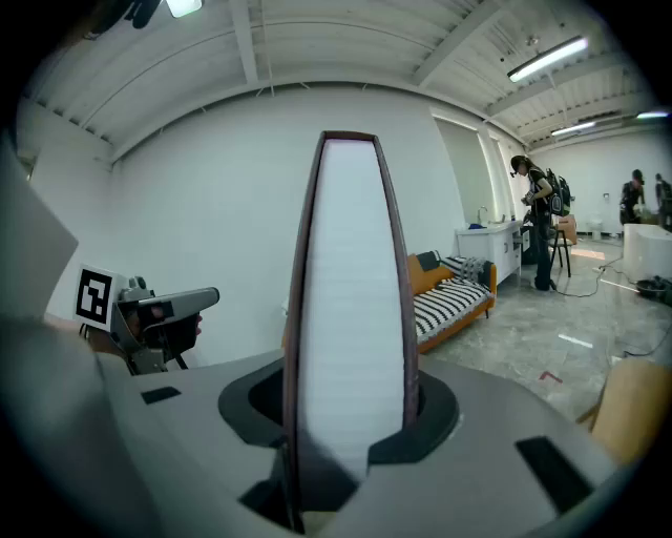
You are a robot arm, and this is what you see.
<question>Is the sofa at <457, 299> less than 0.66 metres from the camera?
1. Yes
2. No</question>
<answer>2.</answer>
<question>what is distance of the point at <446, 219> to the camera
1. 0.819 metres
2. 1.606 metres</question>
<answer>2.</answer>
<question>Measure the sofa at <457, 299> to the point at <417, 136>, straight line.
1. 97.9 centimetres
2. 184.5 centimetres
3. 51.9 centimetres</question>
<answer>2.</answer>
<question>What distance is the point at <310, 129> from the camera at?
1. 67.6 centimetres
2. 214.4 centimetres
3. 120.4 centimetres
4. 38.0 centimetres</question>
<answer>3.</answer>
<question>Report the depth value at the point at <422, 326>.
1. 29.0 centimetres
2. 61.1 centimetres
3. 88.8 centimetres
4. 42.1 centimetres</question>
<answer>3.</answer>
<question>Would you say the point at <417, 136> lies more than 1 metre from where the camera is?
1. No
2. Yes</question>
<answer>2.</answer>
